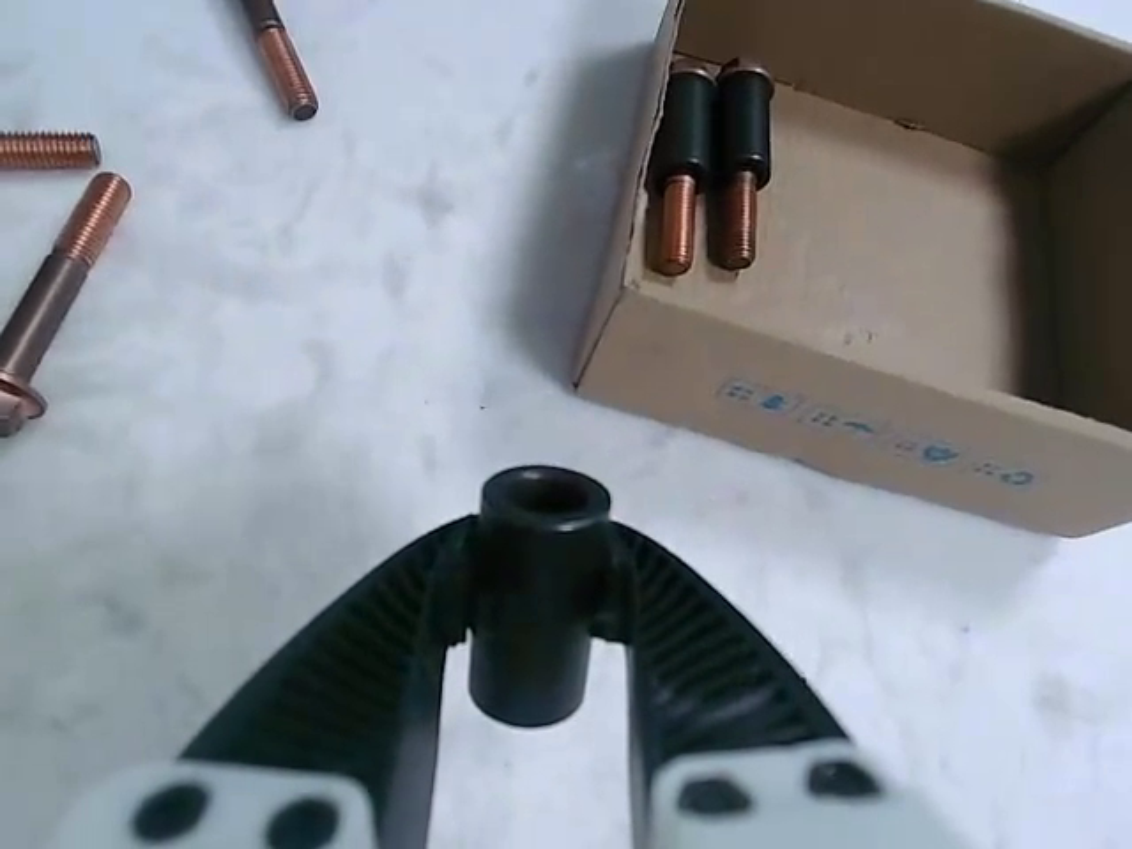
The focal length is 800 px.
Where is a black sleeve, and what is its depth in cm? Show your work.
Position in the image: (535, 611)
Edges: (547, 726), (554, 468)
Apparent size = √((554 − 547)² + (726 − 468)²) = 258 px
Real size ≈ 4.3 cm
Depth = focal length × real size / apparent size = 800 × 4.3 / 258 = 13.3 cm
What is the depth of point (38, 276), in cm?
19.0
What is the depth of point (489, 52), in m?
0.262
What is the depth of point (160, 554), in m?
0.178
